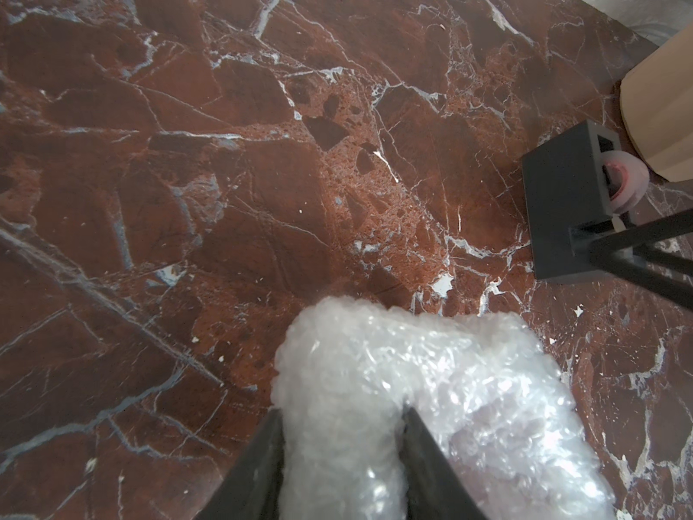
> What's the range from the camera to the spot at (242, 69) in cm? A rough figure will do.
18 centimeters or so.
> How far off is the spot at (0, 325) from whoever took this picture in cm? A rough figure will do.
Roughly 12 centimeters.
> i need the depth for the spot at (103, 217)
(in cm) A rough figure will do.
14 centimeters.
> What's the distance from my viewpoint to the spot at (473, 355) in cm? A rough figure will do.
It's about 10 centimeters away.
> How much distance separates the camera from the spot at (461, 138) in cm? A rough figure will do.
25 centimeters, roughly.
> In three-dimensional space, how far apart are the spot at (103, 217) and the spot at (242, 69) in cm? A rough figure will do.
11 centimeters or so.
